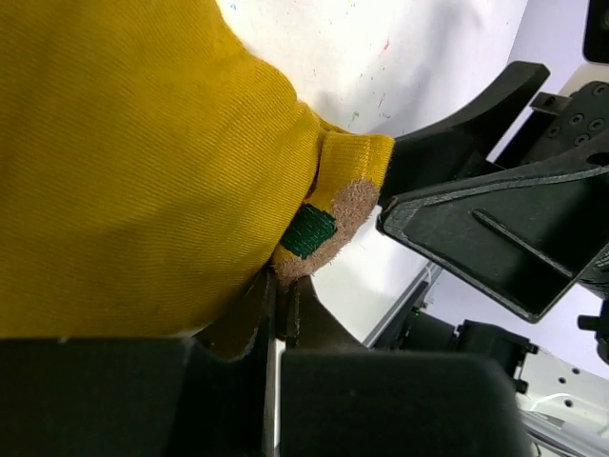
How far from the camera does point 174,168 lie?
0.273ft

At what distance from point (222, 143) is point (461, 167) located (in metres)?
0.144

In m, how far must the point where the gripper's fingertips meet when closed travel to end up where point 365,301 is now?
0.186

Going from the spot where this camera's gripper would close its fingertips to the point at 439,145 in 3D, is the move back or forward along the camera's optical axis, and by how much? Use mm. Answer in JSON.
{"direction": "forward", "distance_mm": 34}

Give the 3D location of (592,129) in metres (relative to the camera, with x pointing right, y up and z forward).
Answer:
(0.129, 0.045, 0.164)

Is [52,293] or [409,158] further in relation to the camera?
[409,158]

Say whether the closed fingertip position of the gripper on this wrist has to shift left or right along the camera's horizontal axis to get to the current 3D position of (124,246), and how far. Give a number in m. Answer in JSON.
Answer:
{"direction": "left", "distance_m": 0.034}

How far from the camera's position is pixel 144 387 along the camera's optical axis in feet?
0.103

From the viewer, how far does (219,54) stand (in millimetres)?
87

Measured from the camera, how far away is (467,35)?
310 mm

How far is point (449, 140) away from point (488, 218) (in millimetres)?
61

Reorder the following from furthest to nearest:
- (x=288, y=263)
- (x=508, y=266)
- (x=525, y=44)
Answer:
(x=525, y=44)
(x=508, y=266)
(x=288, y=263)

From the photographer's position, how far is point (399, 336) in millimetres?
469

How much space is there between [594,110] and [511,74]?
1.74 inches

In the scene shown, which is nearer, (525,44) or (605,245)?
(605,245)

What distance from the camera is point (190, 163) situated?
0.281ft

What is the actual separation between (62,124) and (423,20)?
21.3 cm

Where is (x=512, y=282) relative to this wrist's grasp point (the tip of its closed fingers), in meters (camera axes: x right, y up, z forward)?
(0.093, -0.004, 0.005)

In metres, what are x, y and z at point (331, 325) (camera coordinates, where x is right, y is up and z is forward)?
(0.007, -0.022, 0.088)

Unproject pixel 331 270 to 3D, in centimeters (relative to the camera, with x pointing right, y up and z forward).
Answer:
(1.7, -2.4, 22.5)

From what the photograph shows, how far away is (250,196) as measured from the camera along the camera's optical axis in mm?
105

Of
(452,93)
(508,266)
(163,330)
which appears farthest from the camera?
(452,93)

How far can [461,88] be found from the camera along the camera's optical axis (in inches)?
14.12

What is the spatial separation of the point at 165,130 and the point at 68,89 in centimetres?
1.9

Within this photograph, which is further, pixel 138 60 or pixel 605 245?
pixel 605 245

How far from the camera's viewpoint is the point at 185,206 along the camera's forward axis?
0.293 feet

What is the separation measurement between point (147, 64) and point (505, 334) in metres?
0.469
